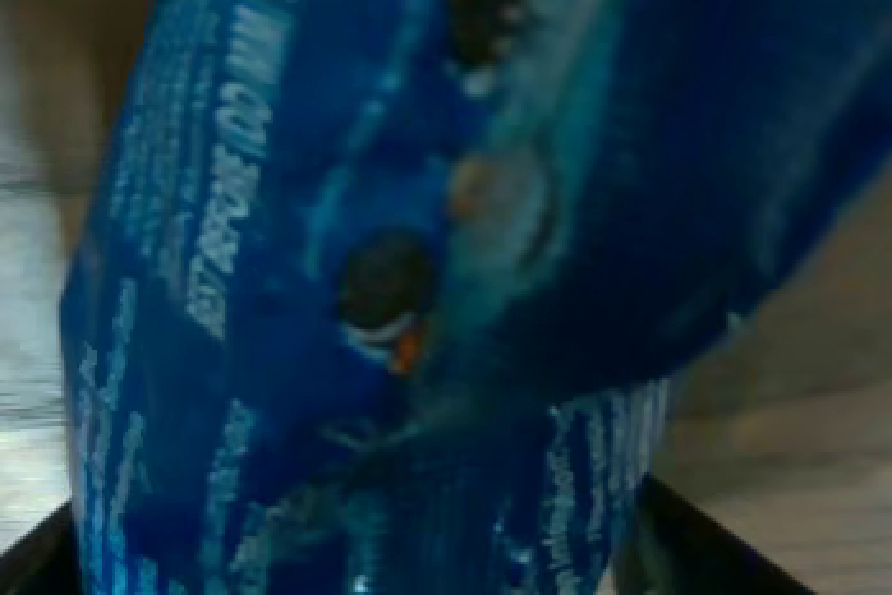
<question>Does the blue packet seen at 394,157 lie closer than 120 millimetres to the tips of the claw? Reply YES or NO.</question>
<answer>YES</answer>
